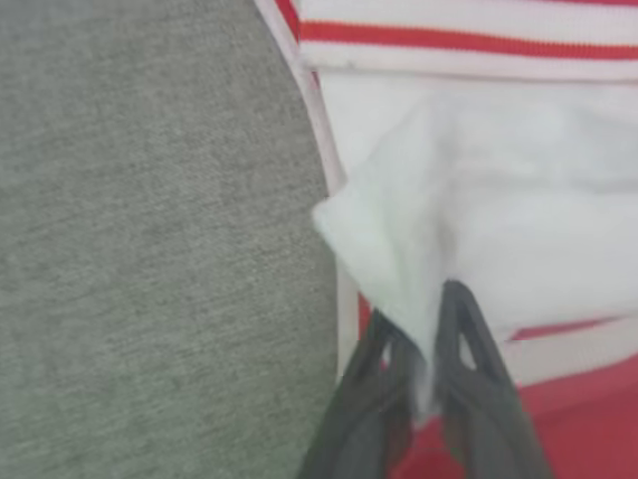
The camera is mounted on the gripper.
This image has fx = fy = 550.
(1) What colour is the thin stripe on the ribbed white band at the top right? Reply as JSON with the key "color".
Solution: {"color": "red"}
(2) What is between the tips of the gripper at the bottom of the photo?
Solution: A pinched fold of white cloth
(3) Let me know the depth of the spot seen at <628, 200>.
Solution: About 113 millimeters.
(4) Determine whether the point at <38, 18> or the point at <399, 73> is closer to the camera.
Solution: The point at <399, 73>, it seems.
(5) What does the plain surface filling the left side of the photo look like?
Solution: Grey woven fabric
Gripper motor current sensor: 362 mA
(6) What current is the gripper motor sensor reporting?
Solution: 362 mA
